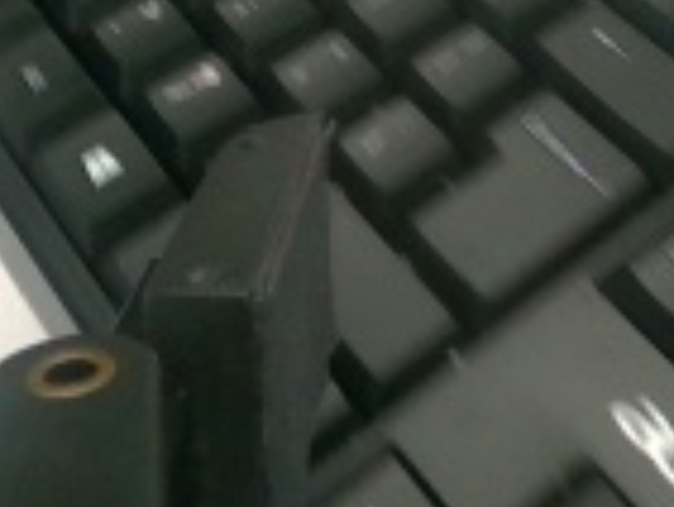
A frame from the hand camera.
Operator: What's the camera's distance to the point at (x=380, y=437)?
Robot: Depth: 5.6 in.
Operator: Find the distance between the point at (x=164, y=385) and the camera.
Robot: I'd say 2.9 in.
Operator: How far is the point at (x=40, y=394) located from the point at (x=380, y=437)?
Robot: The distance is about 3.1 in.
